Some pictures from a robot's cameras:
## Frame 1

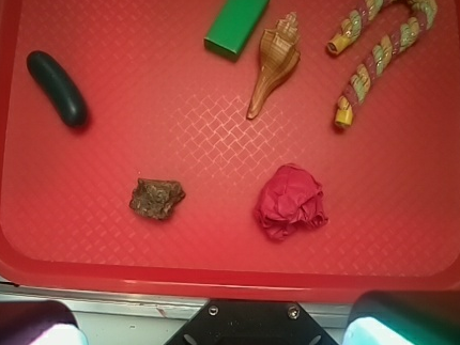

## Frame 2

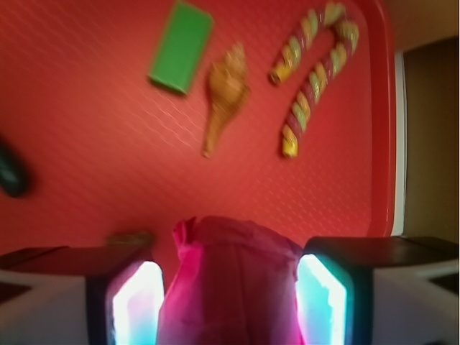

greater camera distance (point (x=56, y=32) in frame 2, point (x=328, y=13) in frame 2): point (x=328, y=13) in frame 2
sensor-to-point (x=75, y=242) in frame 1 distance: 0.268 metres
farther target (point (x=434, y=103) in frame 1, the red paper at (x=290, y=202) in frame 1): point (x=434, y=103) in frame 1
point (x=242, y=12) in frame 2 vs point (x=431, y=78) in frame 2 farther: point (x=431, y=78) in frame 2
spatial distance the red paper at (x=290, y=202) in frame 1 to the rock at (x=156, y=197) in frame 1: 0.096 metres
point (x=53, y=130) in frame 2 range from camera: 0.166 metres
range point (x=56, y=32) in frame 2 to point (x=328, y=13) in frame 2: 0.219 metres
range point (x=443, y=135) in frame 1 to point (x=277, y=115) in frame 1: 0.139 metres
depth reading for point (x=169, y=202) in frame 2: 0.194 metres
